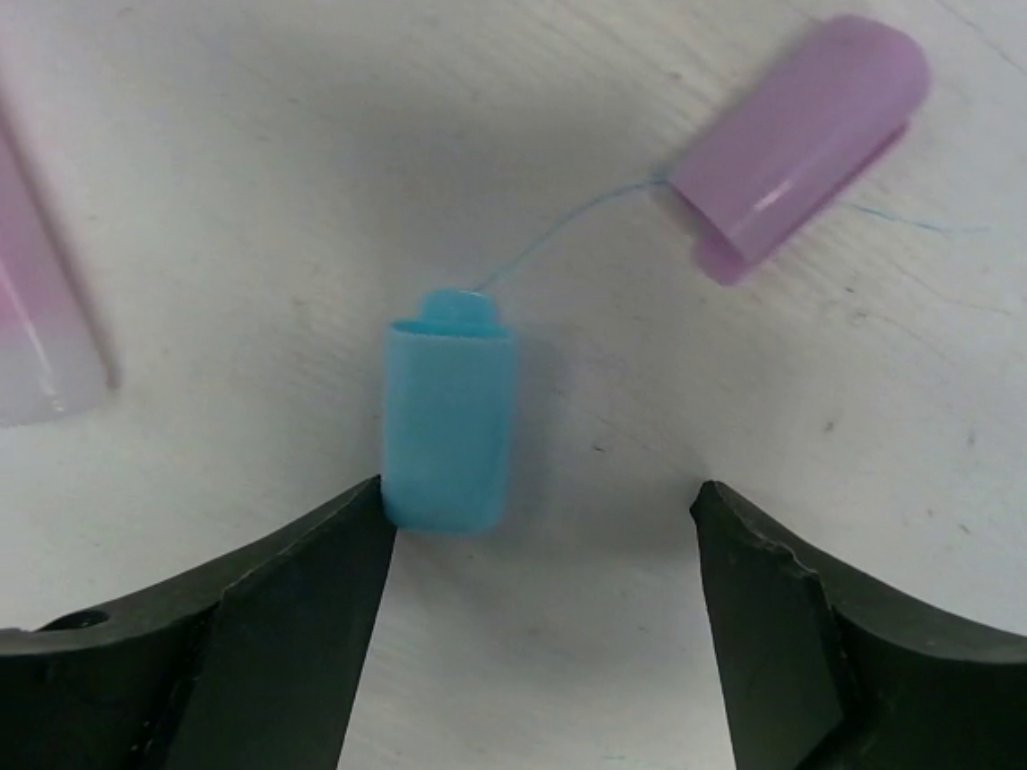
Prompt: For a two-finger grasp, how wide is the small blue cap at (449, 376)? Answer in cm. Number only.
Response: 2.4

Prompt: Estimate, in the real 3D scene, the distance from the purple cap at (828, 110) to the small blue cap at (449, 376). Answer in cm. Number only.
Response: 7.6

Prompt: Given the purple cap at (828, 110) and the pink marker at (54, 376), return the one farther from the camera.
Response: pink marker

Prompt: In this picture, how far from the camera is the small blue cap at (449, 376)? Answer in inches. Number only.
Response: 5.0

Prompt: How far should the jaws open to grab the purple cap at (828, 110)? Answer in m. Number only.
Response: 0.022

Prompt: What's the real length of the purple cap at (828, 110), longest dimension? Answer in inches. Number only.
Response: 1.6

